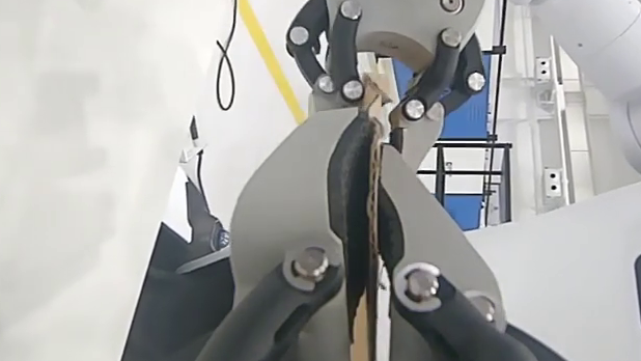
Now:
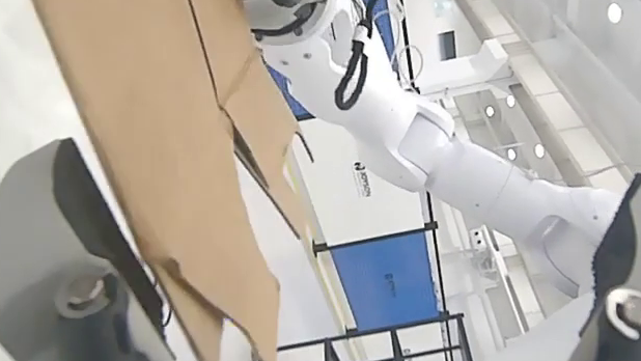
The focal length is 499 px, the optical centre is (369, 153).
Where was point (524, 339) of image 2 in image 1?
[575, 207]
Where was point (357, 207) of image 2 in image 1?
hidden
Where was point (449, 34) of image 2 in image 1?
out of view
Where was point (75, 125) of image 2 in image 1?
out of view
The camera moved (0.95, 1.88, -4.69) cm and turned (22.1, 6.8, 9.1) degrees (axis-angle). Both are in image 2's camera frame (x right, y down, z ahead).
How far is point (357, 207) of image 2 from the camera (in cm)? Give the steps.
Match in image 1: hidden, so can't triangulate
Depth ≈ 438.5 cm
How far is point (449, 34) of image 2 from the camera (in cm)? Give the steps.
Match in image 1: out of view, so can't triangulate
Depth ≈ 680.4 cm
